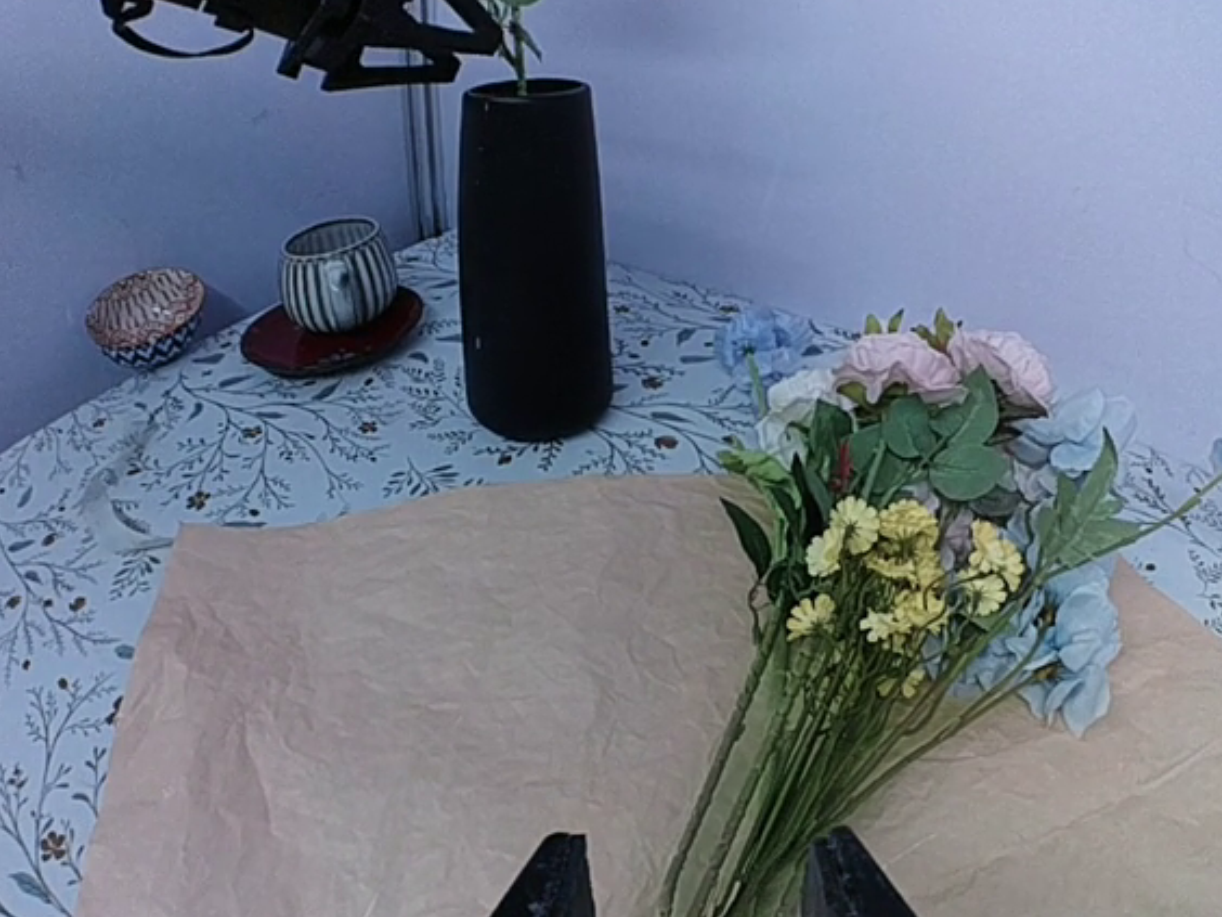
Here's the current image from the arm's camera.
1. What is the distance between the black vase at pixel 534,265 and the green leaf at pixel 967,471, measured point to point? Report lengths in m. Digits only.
0.253
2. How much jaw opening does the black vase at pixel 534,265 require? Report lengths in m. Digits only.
0.083
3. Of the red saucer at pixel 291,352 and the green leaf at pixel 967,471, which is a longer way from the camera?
red saucer
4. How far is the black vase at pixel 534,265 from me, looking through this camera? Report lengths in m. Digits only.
0.389
